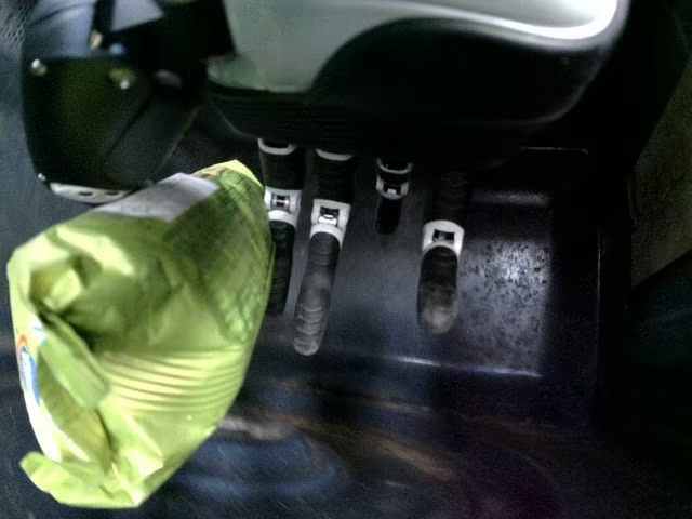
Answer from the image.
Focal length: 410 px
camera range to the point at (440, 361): 10.3 inches
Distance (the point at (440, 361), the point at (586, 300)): 4.1 inches
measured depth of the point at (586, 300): 9.4 inches
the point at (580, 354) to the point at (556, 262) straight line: 2.4 inches
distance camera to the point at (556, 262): 10.0 inches
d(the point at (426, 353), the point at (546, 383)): 3.2 inches
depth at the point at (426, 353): 10.4 inches
